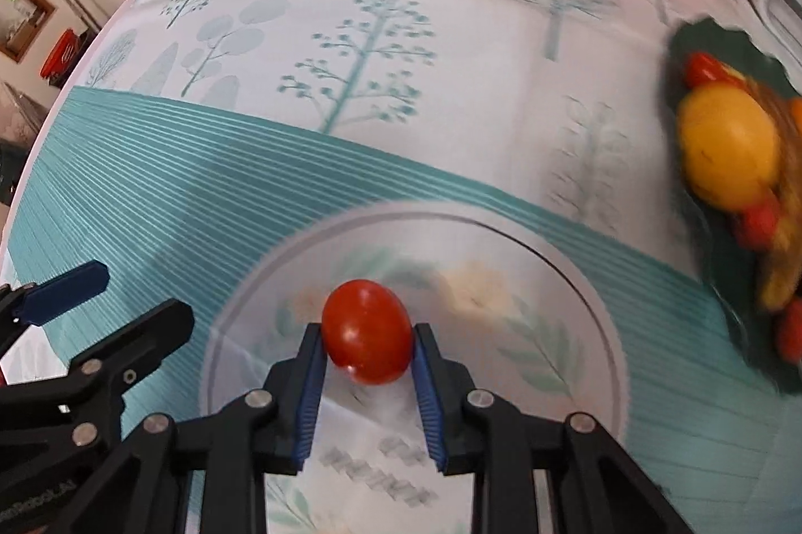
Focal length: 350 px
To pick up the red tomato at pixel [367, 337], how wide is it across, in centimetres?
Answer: Roughly 2.9 cm.
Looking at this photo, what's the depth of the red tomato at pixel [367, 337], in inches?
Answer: Somewhere near 4.0 in.
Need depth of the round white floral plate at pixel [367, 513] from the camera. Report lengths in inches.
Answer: 4.8 in, roughly.
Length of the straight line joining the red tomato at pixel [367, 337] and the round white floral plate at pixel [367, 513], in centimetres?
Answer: I'd say 9.7 cm.
